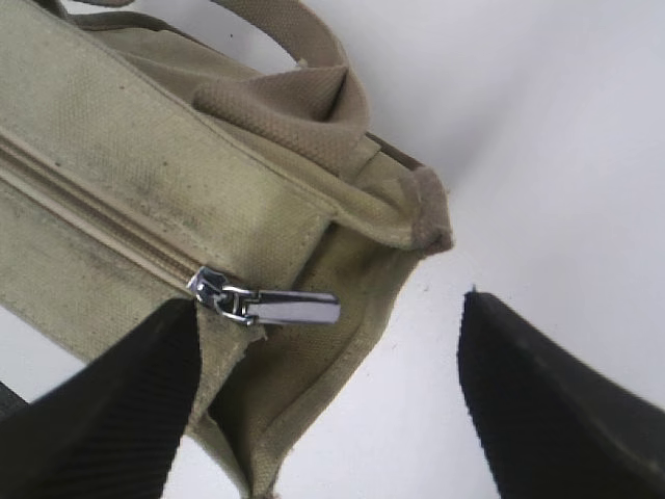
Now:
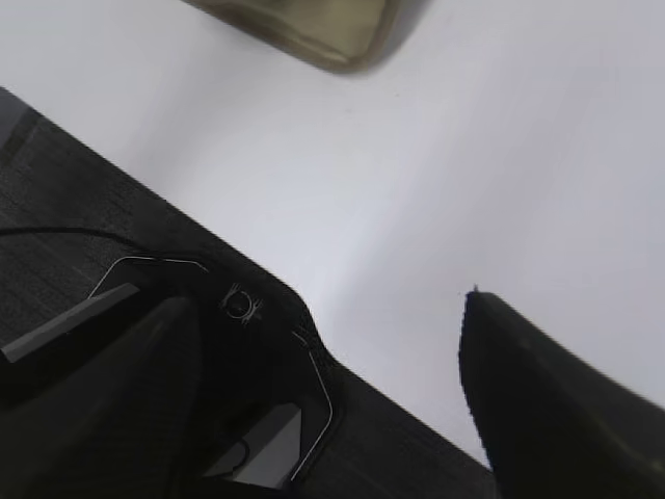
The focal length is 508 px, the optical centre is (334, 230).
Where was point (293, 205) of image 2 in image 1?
out of view
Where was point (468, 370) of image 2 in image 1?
on the gripper
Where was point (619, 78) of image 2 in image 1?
hidden
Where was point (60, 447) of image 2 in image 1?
on the gripper
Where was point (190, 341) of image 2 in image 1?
on the gripper
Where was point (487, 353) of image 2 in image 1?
on the gripper
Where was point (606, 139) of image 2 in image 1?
out of view
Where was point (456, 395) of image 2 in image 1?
out of view
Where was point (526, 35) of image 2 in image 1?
hidden
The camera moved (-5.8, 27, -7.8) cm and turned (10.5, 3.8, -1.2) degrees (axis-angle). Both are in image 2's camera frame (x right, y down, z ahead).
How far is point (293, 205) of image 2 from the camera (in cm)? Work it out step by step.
Match in image 1: out of view, so can't triangulate
Depth by eye: about 37.1 cm
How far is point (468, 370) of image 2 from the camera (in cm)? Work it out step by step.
Match in image 1: it moves with the camera, so can't triangulate
Depth by eye: about 11.6 cm
